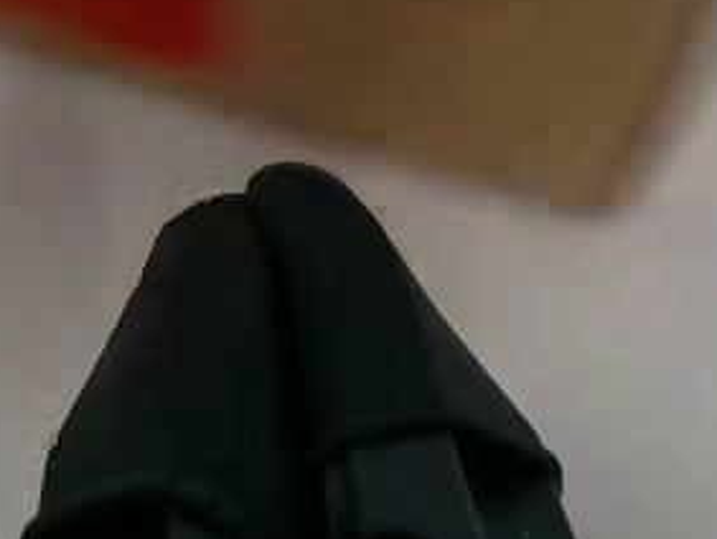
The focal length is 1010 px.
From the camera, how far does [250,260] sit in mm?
77

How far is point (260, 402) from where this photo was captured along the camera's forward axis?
67mm

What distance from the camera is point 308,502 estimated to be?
0.066m

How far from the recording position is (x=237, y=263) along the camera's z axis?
2.99 inches

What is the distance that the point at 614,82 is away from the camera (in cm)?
13.3

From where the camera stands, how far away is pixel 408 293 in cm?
7.4

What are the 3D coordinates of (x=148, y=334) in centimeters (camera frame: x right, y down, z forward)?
(-1.5, 0.4, 6.9)

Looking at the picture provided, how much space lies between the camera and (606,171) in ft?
0.494

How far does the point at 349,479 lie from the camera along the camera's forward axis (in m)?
0.064

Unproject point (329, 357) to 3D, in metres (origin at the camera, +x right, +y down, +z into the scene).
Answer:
(-0.002, 0.006, 0.069)

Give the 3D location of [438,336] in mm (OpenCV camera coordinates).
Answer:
(5, 4, 71)

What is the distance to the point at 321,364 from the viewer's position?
0.069 m
